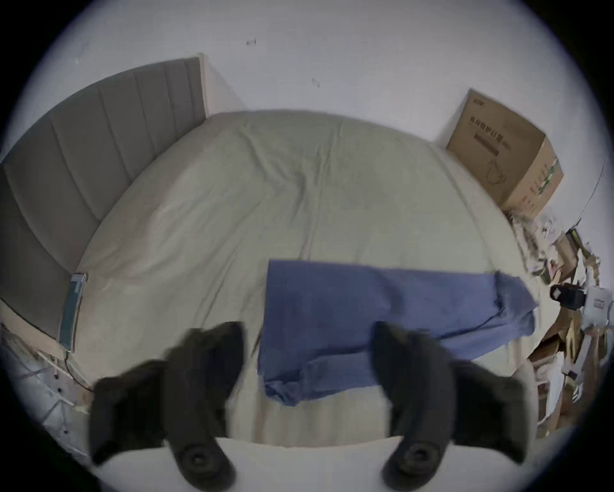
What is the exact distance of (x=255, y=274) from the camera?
24.3 centimetres

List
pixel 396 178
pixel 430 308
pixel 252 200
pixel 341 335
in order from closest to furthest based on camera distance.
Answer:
pixel 341 335
pixel 430 308
pixel 252 200
pixel 396 178

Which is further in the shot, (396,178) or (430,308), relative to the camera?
(396,178)

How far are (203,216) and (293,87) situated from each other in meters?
0.849

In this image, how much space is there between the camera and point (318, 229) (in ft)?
0.980

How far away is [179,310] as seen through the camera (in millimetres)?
196

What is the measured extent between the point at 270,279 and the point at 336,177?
285 mm

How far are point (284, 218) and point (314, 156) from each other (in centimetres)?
25.1

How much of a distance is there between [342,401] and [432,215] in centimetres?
42.2

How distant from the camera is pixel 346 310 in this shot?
21.9 centimetres

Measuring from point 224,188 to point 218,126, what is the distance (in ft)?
1.692

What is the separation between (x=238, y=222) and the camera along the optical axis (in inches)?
11.45

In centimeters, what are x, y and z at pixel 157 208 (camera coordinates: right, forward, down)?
(-32.2, 29.8, -8.3)

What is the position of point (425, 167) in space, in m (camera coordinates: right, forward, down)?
(0.439, 0.545, -0.298)

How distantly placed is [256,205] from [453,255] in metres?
0.413

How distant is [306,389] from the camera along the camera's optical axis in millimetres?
158

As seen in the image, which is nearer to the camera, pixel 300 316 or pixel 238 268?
pixel 300 316

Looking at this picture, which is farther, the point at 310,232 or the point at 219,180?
the point at 219,180

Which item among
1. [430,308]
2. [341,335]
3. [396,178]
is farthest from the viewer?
[396,178]

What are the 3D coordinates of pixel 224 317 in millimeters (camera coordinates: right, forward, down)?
(-104, 202, 88)

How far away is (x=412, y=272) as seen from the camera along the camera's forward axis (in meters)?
0.264

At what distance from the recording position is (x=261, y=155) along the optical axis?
43.0 cm

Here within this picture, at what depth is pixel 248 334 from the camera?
195mm
